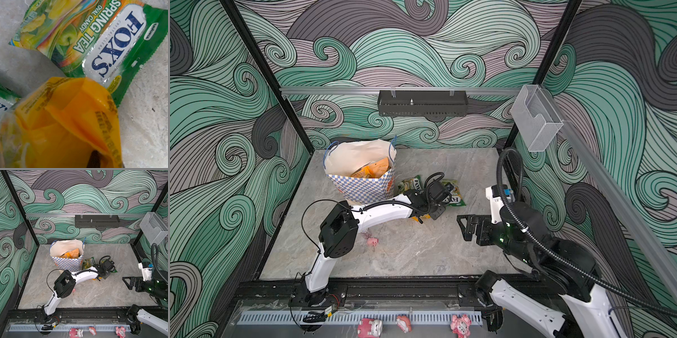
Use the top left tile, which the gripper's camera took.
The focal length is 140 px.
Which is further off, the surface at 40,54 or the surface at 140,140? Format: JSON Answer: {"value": "surface at 40,54"}
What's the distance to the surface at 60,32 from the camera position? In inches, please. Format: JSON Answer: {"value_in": 6.0}
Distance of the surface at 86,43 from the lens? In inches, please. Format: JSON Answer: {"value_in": 5.9}
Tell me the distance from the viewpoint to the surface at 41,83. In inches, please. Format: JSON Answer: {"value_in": 8.5}
